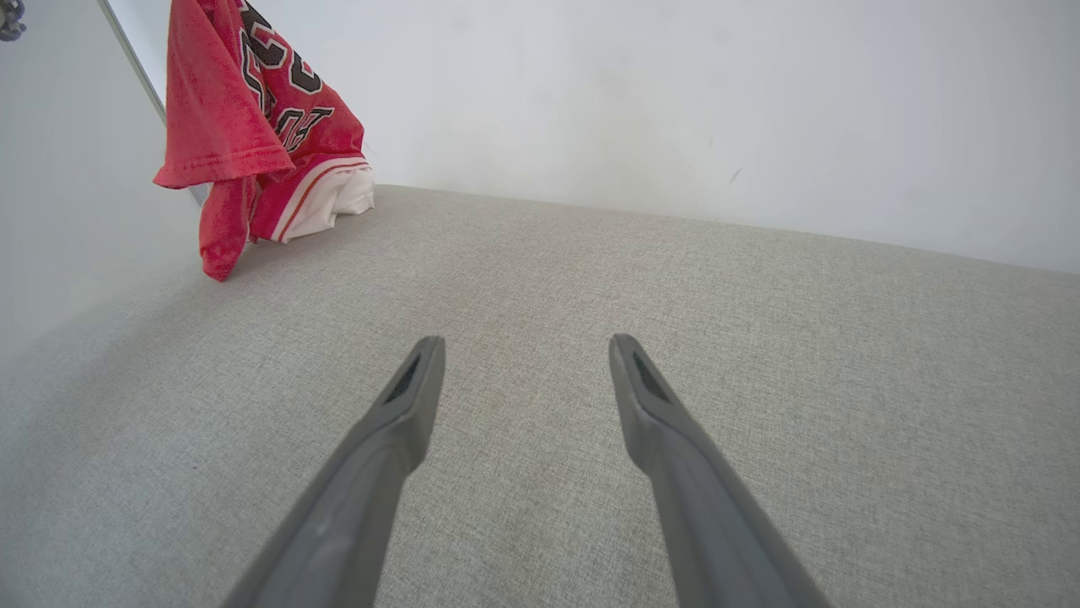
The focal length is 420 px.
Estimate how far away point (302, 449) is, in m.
0.217
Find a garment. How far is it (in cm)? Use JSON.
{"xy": [254, 111], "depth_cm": 30.1}
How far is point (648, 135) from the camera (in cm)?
49.1
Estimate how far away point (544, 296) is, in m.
0.287
